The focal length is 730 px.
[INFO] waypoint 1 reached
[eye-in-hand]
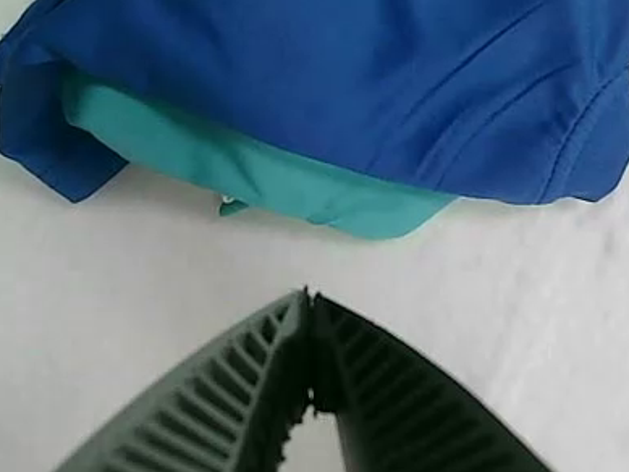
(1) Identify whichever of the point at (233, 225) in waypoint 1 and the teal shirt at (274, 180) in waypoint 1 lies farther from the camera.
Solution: the point at (233, 225) in waypoint 1
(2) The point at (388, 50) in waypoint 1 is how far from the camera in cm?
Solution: approx. 25.5 cm
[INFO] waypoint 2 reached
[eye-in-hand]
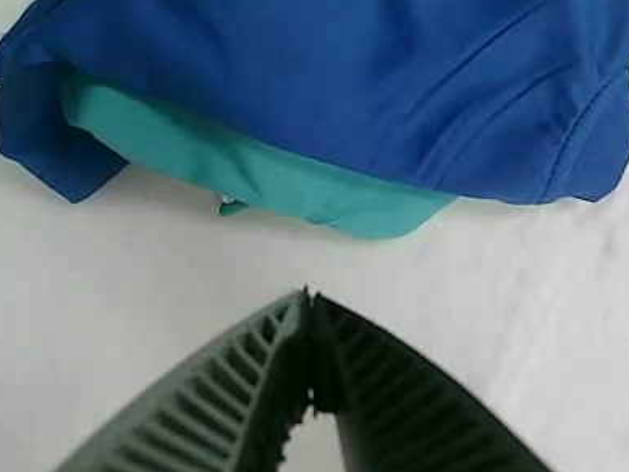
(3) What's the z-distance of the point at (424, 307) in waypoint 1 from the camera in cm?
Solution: approx. 29.2 cm
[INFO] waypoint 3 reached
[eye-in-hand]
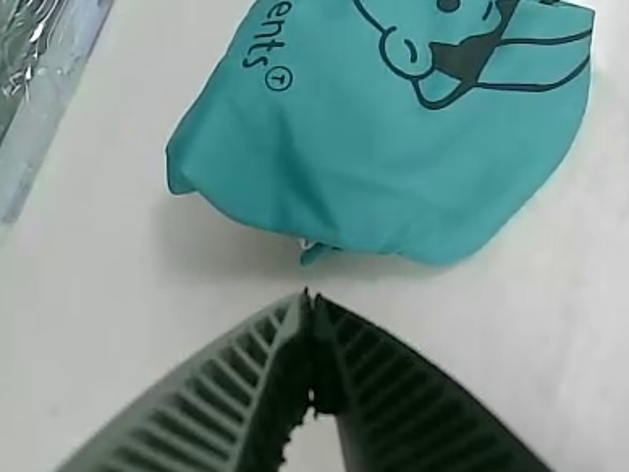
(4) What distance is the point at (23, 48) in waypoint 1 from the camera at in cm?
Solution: approx. 25.6 cm
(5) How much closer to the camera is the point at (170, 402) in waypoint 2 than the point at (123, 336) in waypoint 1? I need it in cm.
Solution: 22.4 cm
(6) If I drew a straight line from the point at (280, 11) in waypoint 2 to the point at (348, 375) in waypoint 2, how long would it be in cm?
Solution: approx. 16.9 cm
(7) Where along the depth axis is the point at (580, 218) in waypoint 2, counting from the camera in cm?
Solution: approx. 27.7 cm
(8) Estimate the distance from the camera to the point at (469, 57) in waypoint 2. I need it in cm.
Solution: approx. 25.3 cm
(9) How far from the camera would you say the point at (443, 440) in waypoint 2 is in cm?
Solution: approx. 9.7 cm
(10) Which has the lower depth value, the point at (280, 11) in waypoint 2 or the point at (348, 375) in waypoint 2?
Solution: the point at (348, 375) in waypoint 2
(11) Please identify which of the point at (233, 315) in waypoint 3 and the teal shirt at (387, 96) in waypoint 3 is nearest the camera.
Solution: the teal shirt at (387, 96) in waypoint 3
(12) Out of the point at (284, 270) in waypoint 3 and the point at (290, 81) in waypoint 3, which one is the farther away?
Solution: the point at (284, 270) in waypoint 3
